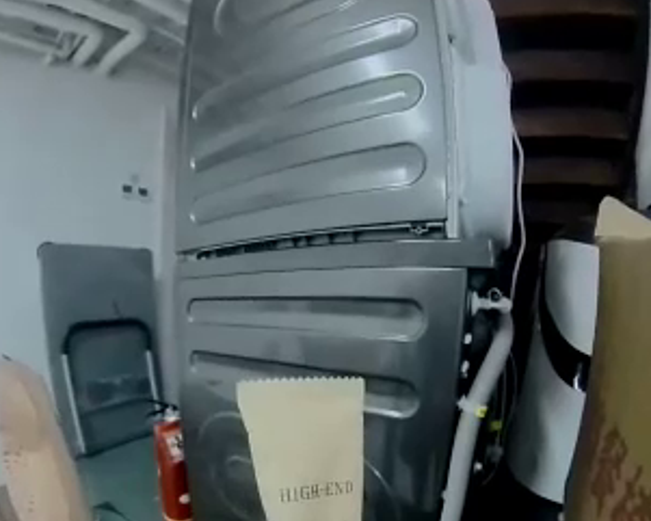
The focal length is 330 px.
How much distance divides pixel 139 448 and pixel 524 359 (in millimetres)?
1814

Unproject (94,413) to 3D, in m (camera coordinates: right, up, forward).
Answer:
(-1.173, -0.688, 1.287)

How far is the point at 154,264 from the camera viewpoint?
5.868 ft

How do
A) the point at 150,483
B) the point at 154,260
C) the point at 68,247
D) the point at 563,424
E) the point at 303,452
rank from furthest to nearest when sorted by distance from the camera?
the point at 154,260 → the point at 68,247 → the point at 150,483 → the point at 563,424 → the point at 303,452

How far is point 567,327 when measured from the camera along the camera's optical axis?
0.793 meters

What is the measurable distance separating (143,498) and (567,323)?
5.246 feet

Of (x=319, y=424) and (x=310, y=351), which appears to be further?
(x=310, y=351)

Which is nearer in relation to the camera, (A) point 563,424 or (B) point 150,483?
(A) point 563,424

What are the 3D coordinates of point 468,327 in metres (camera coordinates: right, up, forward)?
(0.156, -0.066, 0.337)

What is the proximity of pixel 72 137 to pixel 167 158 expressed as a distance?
618 millimetres

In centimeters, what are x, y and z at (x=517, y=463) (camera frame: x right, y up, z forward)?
(59.9, -56.5, 77.1)

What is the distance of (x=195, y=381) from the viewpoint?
530mm

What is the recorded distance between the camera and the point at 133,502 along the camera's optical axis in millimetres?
894

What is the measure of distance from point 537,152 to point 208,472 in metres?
1.980

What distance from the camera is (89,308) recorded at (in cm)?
141.9

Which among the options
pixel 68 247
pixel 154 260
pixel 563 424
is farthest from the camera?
pixel 154 260

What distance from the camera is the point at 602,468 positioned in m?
0.241

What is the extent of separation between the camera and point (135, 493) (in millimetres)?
954

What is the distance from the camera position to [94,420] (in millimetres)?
1277

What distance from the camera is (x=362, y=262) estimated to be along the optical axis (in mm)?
392

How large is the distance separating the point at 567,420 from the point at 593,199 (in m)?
1.495

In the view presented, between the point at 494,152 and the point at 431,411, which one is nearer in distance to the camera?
the point at 431,411

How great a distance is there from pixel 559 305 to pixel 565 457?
0.429 metres
